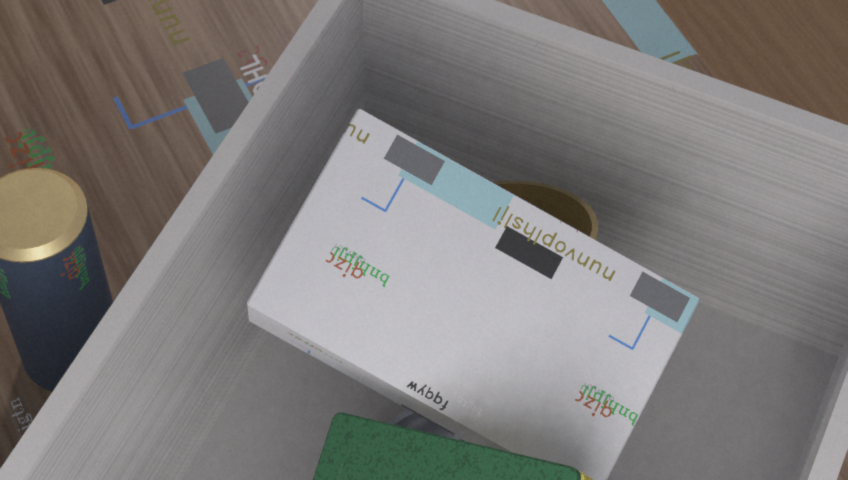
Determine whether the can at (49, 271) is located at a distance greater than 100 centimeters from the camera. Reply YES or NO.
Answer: NO
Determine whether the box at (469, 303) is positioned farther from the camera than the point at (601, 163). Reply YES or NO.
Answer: NO
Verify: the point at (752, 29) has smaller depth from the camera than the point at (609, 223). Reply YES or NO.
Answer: NO
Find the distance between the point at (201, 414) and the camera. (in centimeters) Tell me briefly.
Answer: Relative to the camera, the point at (201, 414) sits at a depth of 82.2 centimeters.
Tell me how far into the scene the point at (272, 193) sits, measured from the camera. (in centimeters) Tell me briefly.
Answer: From the viewpoint of this photo, the point at (272, 193) is 79.9 centimeters away.
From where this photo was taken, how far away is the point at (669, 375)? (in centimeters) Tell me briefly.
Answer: In camera coordinates, the point at (669, 375) has a depth of 86.9 centimeters.
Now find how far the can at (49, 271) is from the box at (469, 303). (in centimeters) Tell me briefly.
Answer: The box at (469, 303) and the can at (49, 271) sit about 20.8 centimeters from each other.
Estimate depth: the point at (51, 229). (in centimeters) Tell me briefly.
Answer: Looking through the camera, the point at (51, 229) is about 75.7 centimeters away.
